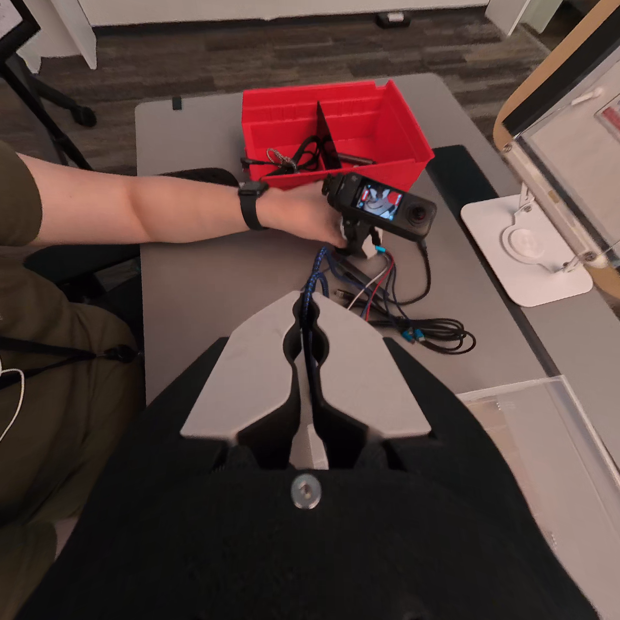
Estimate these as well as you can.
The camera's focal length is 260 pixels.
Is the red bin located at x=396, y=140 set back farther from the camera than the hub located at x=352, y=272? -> Yes.
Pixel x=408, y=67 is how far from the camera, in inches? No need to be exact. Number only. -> 80
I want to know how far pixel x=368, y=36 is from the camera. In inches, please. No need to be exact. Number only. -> 86
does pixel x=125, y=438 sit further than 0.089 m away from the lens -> No.
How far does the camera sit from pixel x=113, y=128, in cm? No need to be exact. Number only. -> 160
